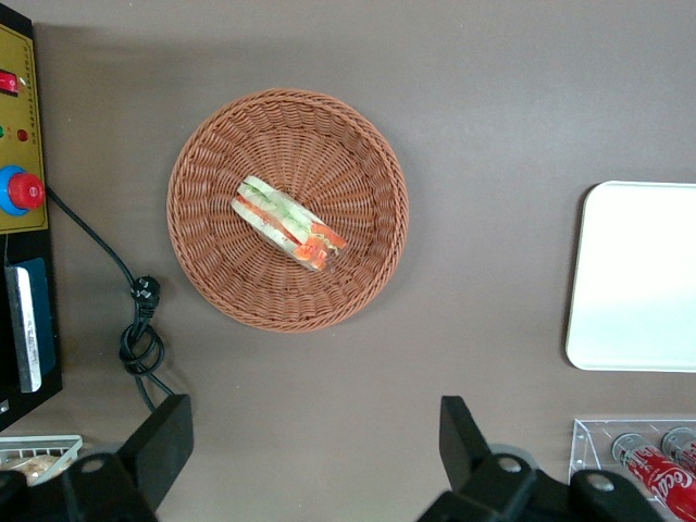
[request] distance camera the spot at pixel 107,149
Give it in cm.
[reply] 55 centimeters
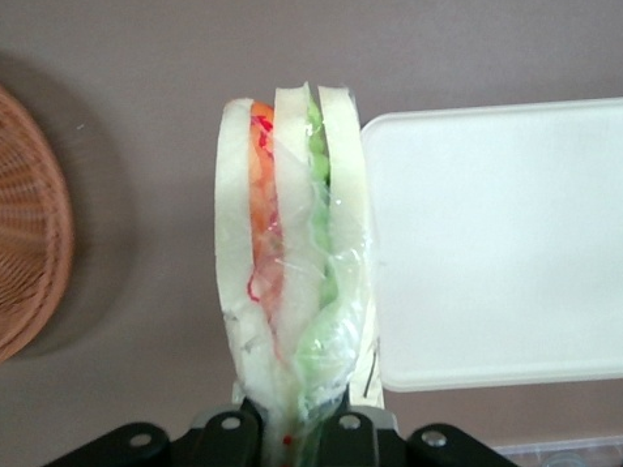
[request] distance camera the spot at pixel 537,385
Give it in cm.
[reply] 49 centimeters
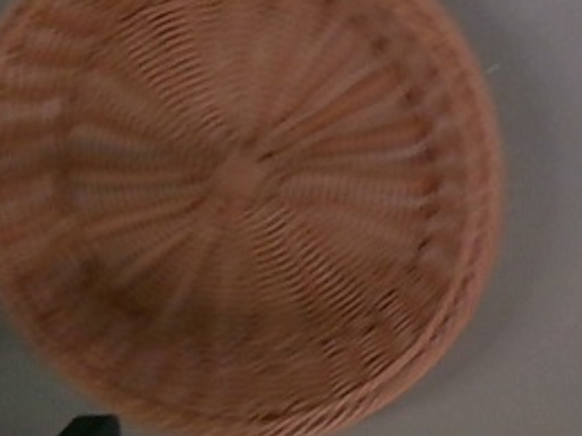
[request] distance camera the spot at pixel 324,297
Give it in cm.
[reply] 52 centimeters
